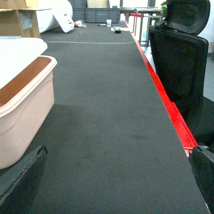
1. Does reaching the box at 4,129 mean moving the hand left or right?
Left
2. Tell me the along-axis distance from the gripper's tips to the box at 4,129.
160 mm
